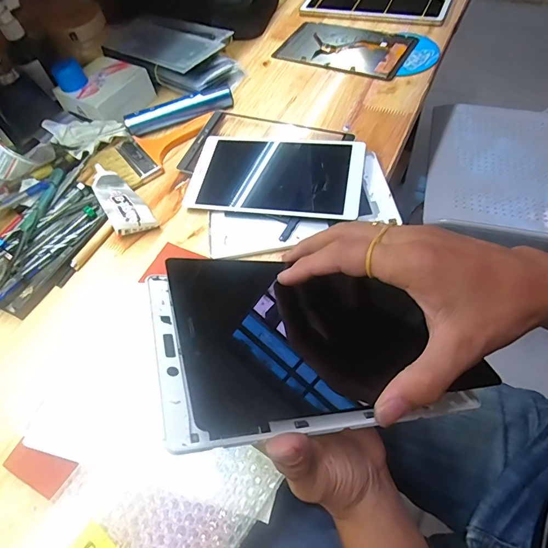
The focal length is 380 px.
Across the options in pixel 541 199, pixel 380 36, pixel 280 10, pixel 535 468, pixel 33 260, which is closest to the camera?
pixel 535 468

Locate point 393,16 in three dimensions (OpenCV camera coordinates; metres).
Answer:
(0.190, -0.408, 0.611)

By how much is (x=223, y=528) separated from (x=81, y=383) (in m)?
0.177

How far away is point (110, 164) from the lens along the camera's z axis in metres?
0.504

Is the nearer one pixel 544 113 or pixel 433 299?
pixel 433 299

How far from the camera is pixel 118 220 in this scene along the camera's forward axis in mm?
451

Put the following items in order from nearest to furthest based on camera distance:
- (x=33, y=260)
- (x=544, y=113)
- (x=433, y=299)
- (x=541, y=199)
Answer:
(x=433, y=299)
(x=33, y=260)
(x=541, y=199)
(x=544, y=113)

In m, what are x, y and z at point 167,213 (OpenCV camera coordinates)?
(-0.127, -0.072, 0.462)

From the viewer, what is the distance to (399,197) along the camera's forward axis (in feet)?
4.423

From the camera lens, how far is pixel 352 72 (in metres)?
0.568

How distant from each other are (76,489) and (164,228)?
0.882ft

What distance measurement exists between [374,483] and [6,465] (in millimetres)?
298

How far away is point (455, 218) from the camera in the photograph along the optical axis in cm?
75.3

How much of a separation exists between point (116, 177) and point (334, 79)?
0.345 m

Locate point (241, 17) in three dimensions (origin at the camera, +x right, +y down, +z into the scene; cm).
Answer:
(-5.1, -40.2, 60.3)

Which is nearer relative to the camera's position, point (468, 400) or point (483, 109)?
point (468, 400)

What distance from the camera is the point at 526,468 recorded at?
387 millimetres

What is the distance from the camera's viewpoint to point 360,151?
465 mm

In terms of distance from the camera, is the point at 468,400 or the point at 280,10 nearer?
the point at 468,400

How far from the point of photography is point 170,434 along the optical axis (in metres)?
0.175

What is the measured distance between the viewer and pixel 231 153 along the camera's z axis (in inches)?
19.49

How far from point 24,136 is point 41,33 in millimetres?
154

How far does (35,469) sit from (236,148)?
39.9 cm
